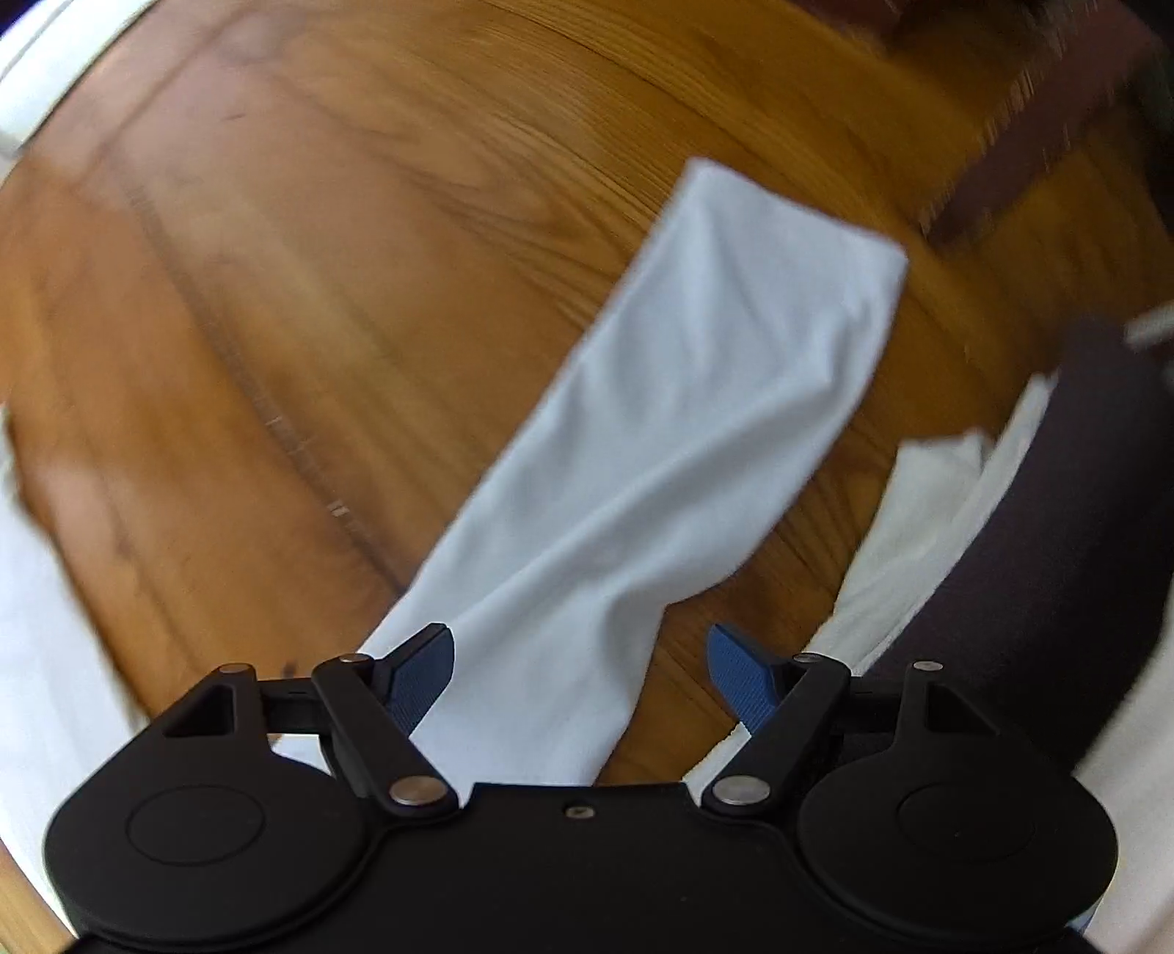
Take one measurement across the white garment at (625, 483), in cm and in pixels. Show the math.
Actual span ≈ 10.6 cm
Opposite edges: (529, 419), (742, 562)
Span in the image = √((742 − 529)² + (562 − 419)²) = 257 px
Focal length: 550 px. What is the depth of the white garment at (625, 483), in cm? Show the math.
Distance = focal length × actual span ÷ span in the image = 550 × 10.6 ÷ 257 = 22.7 cm
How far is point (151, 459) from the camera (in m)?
0.255
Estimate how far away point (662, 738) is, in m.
0.222
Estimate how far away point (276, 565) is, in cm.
24.3
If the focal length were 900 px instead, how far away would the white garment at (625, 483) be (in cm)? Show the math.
Distance = focal length × actual span ÷ span in the image = 900 × 10.6 ÷ 257 = 37.1 cm
